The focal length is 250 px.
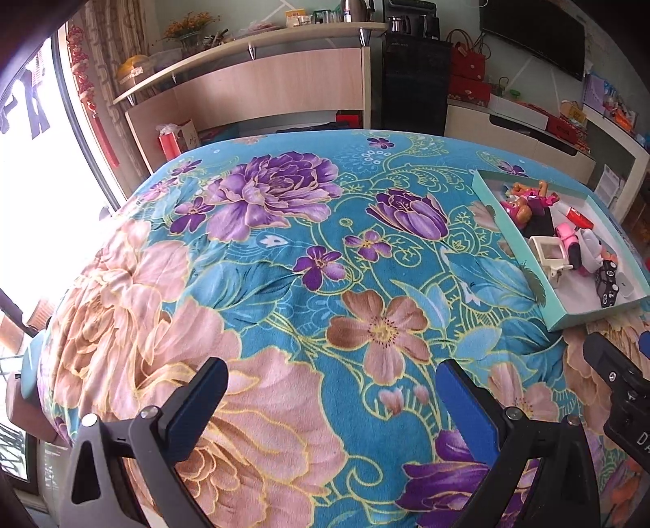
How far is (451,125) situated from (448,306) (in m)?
1.35

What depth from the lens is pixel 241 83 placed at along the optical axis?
40.70 inches

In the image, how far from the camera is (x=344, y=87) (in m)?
1.06

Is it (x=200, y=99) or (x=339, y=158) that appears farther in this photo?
(x=200, y=99)

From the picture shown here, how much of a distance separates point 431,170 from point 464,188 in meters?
0.06

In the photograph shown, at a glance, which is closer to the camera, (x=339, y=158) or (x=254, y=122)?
(x=339, y=158)

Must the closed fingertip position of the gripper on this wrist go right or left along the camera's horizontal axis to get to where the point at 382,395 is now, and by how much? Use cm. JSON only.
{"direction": "right", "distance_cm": 3.5}

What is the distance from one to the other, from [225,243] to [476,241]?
0.875 ft

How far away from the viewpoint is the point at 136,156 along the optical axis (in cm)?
96.5

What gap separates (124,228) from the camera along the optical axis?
0.903 ft

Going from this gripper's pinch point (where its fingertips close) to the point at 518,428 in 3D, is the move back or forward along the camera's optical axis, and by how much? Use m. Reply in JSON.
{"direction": "back", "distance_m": 0.077}

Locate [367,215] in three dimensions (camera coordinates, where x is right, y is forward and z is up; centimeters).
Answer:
(4.0, 25.9, 7.6)

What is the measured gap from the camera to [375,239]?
23.6 centimetres

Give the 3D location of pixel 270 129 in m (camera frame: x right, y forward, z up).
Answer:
(-0.413, 1.451, 1.089)

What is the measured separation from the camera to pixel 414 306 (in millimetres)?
189

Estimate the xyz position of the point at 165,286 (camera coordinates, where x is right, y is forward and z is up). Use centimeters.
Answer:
(-16.7, 21.5, 0.0)

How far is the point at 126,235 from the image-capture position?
0.27 m

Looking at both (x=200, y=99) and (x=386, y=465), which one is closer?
(x=386, y=465)

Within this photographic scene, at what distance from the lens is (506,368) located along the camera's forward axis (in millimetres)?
147

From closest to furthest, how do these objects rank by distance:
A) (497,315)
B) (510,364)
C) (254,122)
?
(510,364)
(497,315)
(254,122)

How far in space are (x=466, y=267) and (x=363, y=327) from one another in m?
0.12

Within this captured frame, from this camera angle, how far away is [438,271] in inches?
8.19

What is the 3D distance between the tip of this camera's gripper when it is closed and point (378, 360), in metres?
0.05

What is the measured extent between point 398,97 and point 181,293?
1292 mm

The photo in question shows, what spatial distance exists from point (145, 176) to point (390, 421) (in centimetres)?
166.8

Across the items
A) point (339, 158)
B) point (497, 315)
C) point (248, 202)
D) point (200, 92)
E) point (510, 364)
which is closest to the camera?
point (510, 364)

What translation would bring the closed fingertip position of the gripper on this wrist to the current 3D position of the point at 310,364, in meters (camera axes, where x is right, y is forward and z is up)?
(-0.013, 0.035, -0.019)
